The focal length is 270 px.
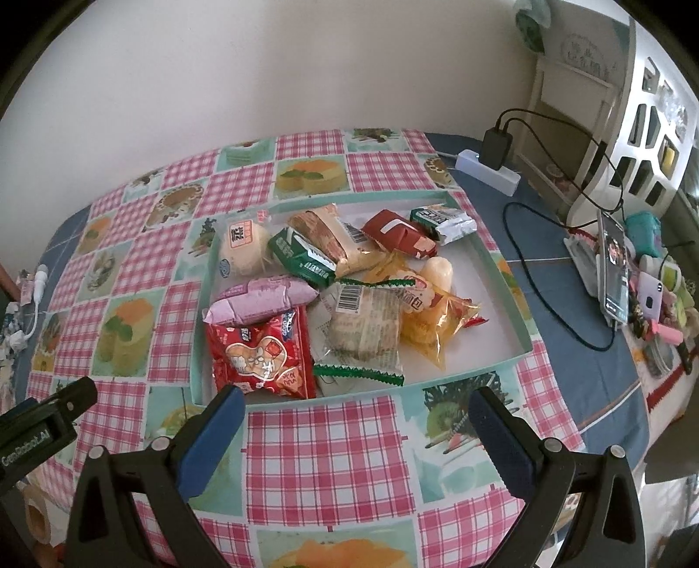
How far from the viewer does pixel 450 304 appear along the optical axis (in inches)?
7.89

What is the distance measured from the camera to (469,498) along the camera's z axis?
0.150 m

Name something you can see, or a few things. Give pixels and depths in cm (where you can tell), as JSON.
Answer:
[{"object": "shallow teal-rimmed box", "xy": [492, 280], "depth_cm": 25.2}, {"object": "green packet", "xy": [302, 258], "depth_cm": 20.9}, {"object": "yellow bag", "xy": [433, 332], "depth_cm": 19.4}, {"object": "round bun", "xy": [243, 247], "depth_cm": 23.8}, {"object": "power strip", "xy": [489, 173], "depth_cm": 36.4}, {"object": "phone", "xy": [614, 267]}]

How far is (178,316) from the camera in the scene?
24.8 centimetres

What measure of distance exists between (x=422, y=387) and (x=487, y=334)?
0.282ft

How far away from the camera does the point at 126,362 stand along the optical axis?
21.6 cm

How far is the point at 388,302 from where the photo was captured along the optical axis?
192mm

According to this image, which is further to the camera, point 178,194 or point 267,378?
point 178,194

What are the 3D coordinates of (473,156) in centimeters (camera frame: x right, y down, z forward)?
(20.7, -26.3, 37.9)

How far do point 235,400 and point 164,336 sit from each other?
0.215m

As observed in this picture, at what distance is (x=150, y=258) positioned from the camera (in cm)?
29.7

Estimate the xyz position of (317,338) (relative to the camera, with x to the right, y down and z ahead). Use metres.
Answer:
(-0.029, 0.024, 0.212)

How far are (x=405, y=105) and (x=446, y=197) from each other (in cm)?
29.9

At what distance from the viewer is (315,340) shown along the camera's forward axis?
0.211 meters

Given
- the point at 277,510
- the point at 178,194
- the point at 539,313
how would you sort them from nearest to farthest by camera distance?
the point at 277,510
the point at 539,313
the point at 178,194

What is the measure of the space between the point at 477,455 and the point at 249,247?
10.65 inches

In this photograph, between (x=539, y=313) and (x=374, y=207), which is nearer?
(x=539, y=313)

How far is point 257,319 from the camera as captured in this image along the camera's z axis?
20.9 cm
